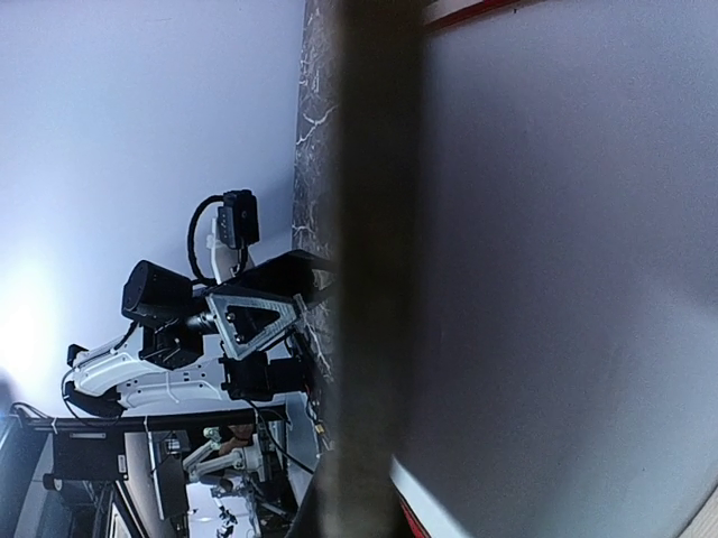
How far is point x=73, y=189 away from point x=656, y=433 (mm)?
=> Close to 872 millimeters.
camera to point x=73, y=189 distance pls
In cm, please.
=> Around 61.9 centimeters.
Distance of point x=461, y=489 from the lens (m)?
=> 0.241 meters or so.
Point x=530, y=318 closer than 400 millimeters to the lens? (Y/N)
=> Y
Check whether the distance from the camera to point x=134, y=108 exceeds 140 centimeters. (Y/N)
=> N
